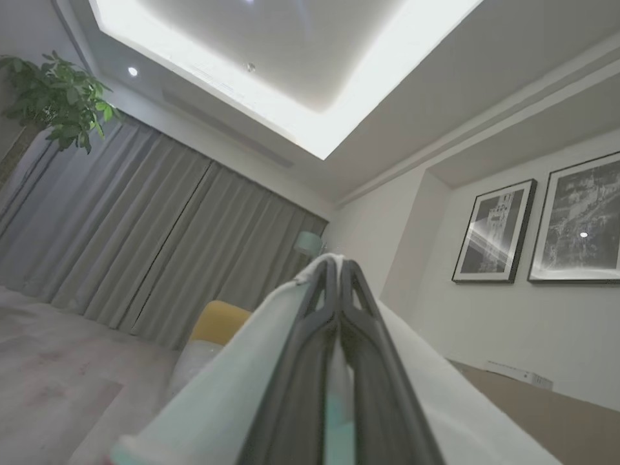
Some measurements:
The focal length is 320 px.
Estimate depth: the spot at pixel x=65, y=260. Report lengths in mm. approx. 3174 mm
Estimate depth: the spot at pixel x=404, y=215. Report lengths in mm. approx. 2261 mm
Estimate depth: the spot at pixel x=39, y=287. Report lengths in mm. approx. 3070 mm
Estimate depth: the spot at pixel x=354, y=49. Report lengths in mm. approx. 2104 mm
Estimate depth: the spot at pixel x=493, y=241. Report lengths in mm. approx. 1671 mm
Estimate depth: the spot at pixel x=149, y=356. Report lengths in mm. approx. 2775 mm
